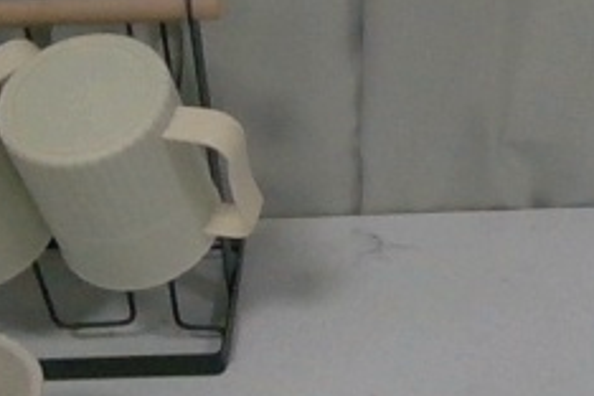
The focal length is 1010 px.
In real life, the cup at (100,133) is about 118 mm long.
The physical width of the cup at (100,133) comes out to 80 mm.
